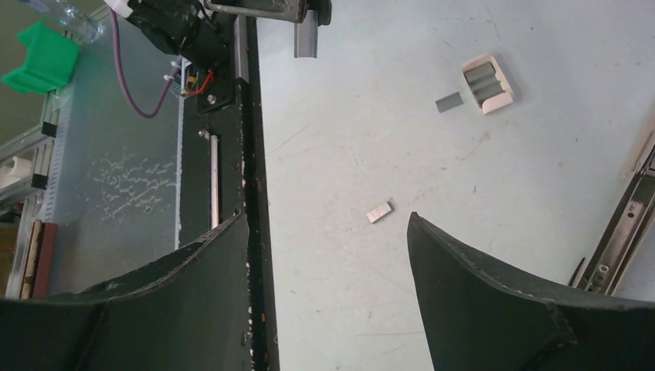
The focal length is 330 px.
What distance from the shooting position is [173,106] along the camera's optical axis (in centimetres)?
56.8

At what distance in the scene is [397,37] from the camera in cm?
41.4

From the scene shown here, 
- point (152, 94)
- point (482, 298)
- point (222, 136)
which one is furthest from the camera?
point (152, 94)

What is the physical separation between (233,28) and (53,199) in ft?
1.641

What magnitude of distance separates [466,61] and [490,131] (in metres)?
0.079

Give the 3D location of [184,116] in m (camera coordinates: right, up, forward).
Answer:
(-0.241, 0.114, 0.548)

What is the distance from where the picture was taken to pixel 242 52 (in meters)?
0.527

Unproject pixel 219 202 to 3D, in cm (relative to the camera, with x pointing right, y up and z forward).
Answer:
(-15.5, -2.4, 46.8)

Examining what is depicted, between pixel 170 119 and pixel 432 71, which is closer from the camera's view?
pixel 432 71

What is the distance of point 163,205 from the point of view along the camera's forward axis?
1.680 feet

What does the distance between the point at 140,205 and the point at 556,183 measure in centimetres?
56.5

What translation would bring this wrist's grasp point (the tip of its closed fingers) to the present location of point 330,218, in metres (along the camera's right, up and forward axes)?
(0.002, -0.021, 0.239)

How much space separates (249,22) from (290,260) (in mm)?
399

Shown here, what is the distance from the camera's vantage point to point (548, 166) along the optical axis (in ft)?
1.004

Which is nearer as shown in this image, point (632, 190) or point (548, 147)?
point (632, 190)

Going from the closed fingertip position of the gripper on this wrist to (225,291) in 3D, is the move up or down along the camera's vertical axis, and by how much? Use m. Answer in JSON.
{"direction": "down", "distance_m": 0.020}

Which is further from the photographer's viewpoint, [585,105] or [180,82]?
[180,82]

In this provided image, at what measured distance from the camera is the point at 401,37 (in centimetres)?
41.1

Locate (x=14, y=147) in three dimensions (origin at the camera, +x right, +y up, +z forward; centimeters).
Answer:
(-72.6, 8.8, 75.7)

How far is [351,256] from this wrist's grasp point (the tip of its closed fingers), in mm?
226

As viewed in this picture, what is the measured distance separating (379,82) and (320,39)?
125 millimetres

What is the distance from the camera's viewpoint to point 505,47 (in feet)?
1.155

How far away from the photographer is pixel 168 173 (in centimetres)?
52.7

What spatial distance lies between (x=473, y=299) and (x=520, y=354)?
0.064 ft

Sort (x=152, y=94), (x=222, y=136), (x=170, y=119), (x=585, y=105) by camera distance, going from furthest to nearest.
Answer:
(x=152, y=94) > (x=170, y=119) > (x=222, y=136) > (x=585, y=105)

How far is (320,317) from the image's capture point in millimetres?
363

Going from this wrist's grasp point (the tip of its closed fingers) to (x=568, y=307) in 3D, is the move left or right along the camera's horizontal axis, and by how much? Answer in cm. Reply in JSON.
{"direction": "right", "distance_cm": 3.8}
